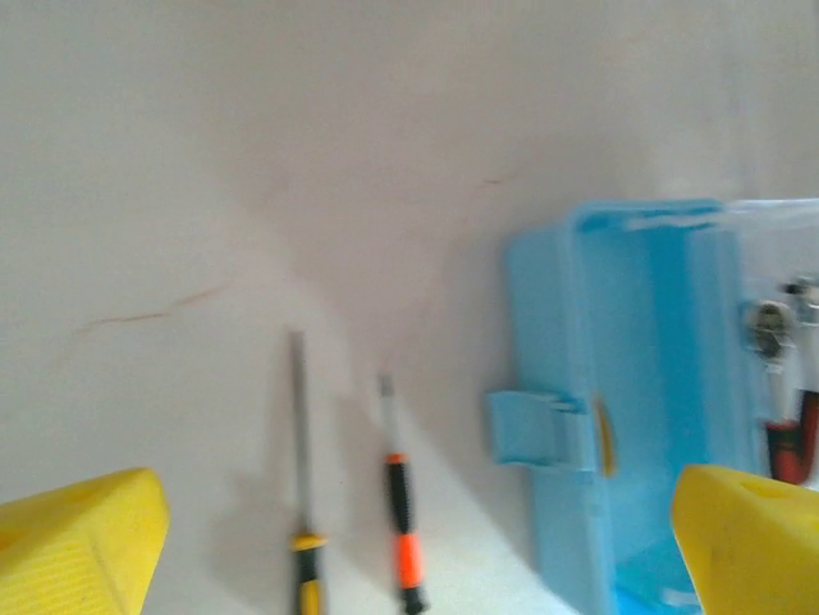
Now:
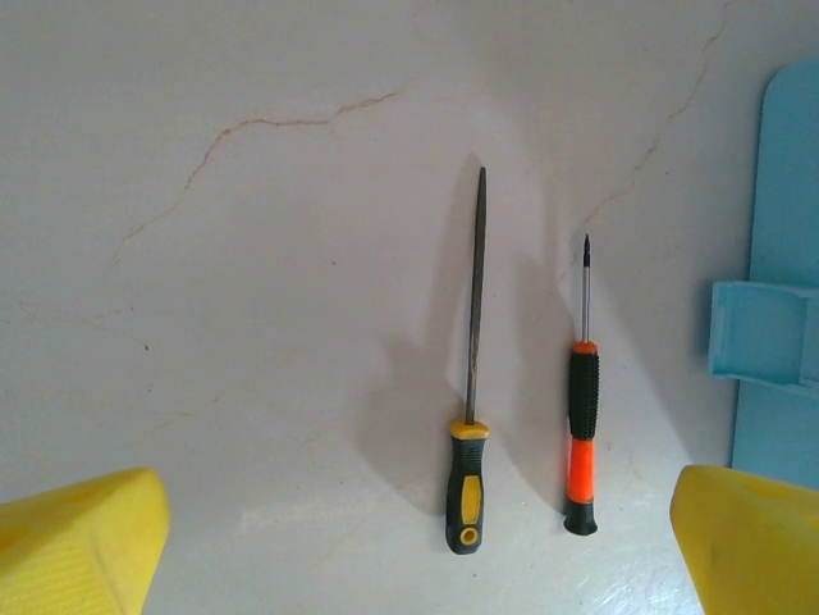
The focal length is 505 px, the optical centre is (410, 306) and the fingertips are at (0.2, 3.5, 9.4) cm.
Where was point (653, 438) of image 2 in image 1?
[467, 522]
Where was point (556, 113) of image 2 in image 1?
[349, 286]
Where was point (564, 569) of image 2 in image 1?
out of view
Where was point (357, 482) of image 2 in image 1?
[213, 605]
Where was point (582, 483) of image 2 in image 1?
[410, 570]
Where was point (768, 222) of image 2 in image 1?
[521, 342]
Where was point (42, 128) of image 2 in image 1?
out of view
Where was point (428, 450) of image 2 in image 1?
[274, 565]
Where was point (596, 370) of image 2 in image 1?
[408, 475]
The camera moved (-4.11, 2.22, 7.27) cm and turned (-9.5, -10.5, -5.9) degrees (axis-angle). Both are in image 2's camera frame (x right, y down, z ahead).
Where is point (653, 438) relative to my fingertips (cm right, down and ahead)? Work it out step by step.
Same point in image 1: (467, 522)
Lens distortion: small
Without the rotation = (467, 522) rotated by (9.5, 10.5, 5.9) degrees = (540, 443)
Disparity in x = 540 - 653 = -113 px
Pixels from centre = 540 - 410 = 130 px
Depth = (focal length × move right - pixels from centre × move ahead) / disparity = (505 × (-4.11) - 130 × 7.27) / (-113) = (-2075.55 - 945.1) / (-113) = -3020.65 / (-113) = 26.7 cm
Right of the camera ≈ 13.0 cm
Down from the camera ≈ 7.0 cm
Offset = (right, down, depth) - fingertips = (13.0, 7.0, 26.7) - (0.2, 3.5, 9.4) = (12.8, 3.5, 17.3) cm
Between the fingers? no
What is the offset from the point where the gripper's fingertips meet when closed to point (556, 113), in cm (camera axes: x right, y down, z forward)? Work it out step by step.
Same point in image 1: (349, 286)
Lens distortion: small
Without the rotation = (349, 286) rotated by (9.5, 10.5, 5.9) degrees = (448, 200)
Disparity in x = 448 - 556 = -108 px
Pixels from centre = 448 - 410 = 38 px
Depth = (focal length × move right - pixels from centre × move ahead) / disparity = (505 × (-4.11) - 38 × 7.27) / (-108) = (-2075.55 - 276.26) / (-108) = -2351.81 / (-108) = 21.8 cm
Right of the camera = (x - centre x) × depth / focal length = (556 - 410) × 21.8 / 505 = 6.3 cm
Down from the camera = (y - centre y) × depth / focal length = (113 - 306) × 21.8 / 505 = -8.3 cm
Offset = (right, down, depth) - fingertips = (6.3, -8.3, 21.8) - (0.2, 3.5, 9.4) = (6.1, -11.8, 12.4) cm
Between the fingers? no
